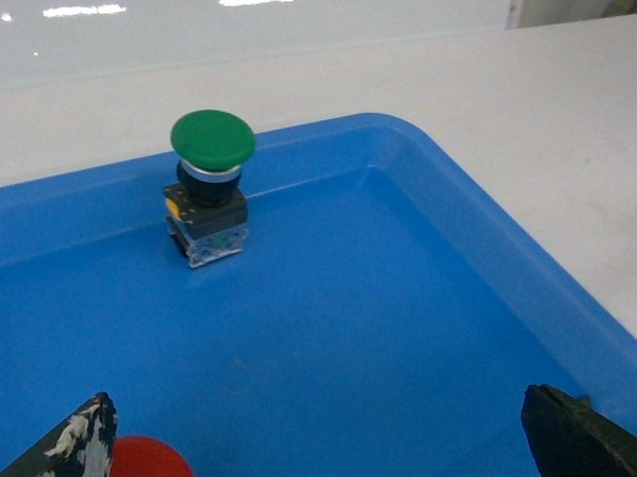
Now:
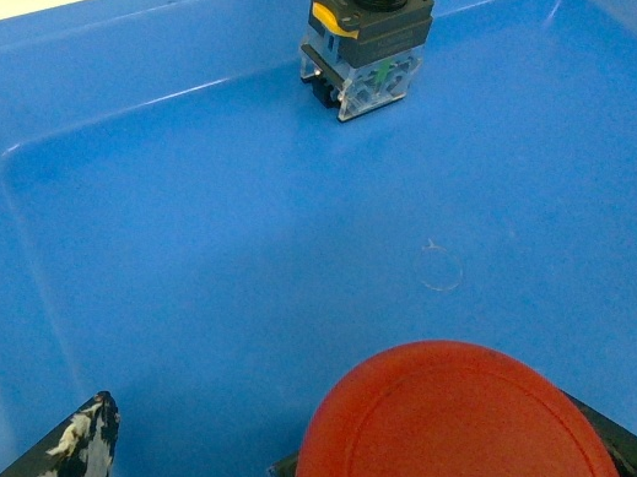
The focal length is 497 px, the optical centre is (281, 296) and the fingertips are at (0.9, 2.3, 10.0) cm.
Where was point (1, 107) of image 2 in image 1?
out of view
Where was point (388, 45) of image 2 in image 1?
[217, 226]
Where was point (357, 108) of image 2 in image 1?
[203, 259]
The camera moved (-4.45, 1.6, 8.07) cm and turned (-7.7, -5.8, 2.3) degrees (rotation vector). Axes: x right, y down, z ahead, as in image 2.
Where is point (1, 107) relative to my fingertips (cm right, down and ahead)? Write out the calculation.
Same point in image 1: out of view, so can't triangulate
Depth by eye ≈ 15.8 cm
Right of the camera = (x − centre x) × depth ÷ focal length = (1 − 281) × 15.8 ÷ 497 = -8.9 cm
Down from the camera = (y − centre y) × depth ÷ focal length = (107 − 296) × 15.8 ÷ 497 = -6.0 cm
Offset = (right, down, depth) − fingertips = (-8.9, -6.0, 15.8) − (0.9, 2.3, 10.0) = (-9.8, -8.3, 5.8) cm
Between the fingers? no
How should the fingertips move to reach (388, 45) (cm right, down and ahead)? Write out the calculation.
Same point in image 1: (217, 226)
Lens distortion: small
Corrected for the turn = (217, 226) rotated by (7.7, 5.8, -2.3) degrees = (262, 159)
Parallax in x = 262 − 388 = -126 px
Pixels from centre = 262 − 281 = -19 px
Depth = (focal length × move right − pixels from centre × move ahead) ÷ parallax = (497 × (-4.45) − (-19) × 8.07) ÷ (-126) = (-2211.65 − (-153.33)) ÷ (-126) = -2058.32 ÷ (-126) = 16.3 cm
Right of the camera = (x − centre x) × depth ÷ focal length = (388 − 281) × 16.3 ÷ 497 = 3.5 cm
Down from the camera = (y − centre y) × depth ÷ focal length = (45 − 296) × 16.3 ÷ 497 = -8.2 cm
Offset = (right, down, depth) − fingertips = (3.5, -8.2, 16.3) − (0.9, 2.3, 10.0) = (2.6, -10.5, 6.3) cm
Between the fingers? no
